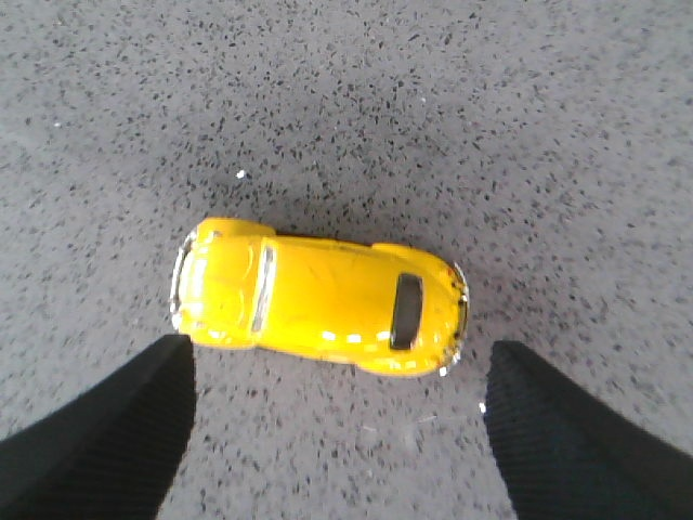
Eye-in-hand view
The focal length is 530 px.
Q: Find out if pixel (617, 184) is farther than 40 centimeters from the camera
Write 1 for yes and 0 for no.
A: 0
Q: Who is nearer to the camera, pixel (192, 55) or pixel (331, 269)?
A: The nearer one is pixel (331, 269).
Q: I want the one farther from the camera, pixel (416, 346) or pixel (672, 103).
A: The more distant is pixel (672, 103).
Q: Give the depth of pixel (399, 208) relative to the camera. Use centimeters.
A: 21.4 centimeters.
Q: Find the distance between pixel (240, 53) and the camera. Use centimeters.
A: It's about 22.5 centimeters away.
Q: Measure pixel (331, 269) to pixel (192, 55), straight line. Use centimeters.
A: It's about 11.7 centimeters.
